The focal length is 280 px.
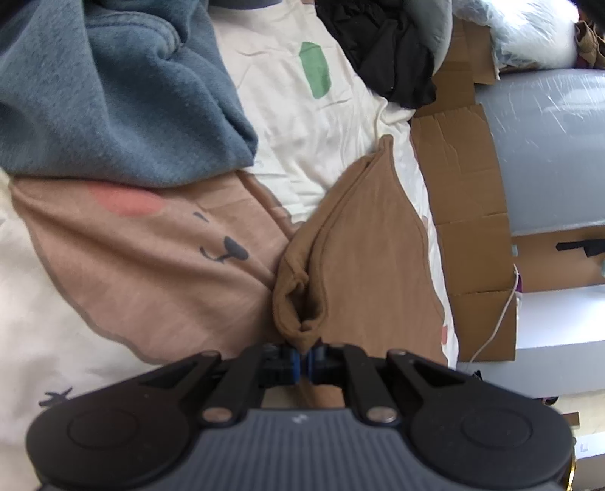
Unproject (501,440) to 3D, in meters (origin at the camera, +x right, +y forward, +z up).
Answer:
(0.045, 0.042, -0.039)

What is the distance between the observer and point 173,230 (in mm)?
105

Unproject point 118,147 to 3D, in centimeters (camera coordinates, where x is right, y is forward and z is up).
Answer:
(-6.3, 7.7, 4.1)

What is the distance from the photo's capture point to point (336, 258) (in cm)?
20.0

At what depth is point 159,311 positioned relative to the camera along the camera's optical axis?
4.16 inches

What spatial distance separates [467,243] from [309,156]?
56.3 centimetres

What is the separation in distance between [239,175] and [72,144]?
99mm

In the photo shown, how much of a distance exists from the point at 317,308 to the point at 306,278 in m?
0.018

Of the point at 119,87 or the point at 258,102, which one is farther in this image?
the point at 258,102

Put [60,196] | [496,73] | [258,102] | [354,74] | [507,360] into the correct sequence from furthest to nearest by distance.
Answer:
[507,360]
[496,73]
[354,74]
[258,102]
[60,196]

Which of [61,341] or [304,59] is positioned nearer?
[61,341]

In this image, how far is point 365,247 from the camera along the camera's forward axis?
0.247 meters

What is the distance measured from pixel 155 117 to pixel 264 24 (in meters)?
0.162

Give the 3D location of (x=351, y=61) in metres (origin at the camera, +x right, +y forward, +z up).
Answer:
(0.060, 0.266, 0.241)

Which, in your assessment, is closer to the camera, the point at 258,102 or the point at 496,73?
the point at 258,102

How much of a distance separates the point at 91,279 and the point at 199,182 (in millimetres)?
70

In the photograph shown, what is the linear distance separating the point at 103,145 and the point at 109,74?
2.9 cm

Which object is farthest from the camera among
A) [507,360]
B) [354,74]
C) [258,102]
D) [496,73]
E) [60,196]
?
[507,360]

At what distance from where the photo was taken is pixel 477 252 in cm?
59.1

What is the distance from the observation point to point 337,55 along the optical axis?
9.46 inches

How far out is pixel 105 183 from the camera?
0.084 metres

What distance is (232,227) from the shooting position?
0.462 feet

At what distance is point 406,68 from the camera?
0.311 metres
